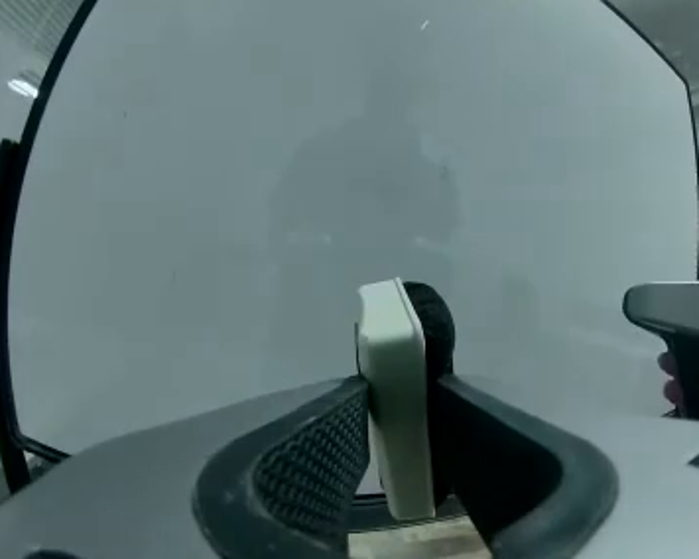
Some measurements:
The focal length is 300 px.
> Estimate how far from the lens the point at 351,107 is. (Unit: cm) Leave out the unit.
25.4
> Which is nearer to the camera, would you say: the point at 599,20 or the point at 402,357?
point at 402,357
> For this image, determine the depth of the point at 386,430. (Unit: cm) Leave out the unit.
10.5
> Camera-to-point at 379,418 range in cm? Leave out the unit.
10.4
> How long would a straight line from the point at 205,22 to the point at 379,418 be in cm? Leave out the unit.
35.2
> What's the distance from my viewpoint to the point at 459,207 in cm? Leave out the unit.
28.3
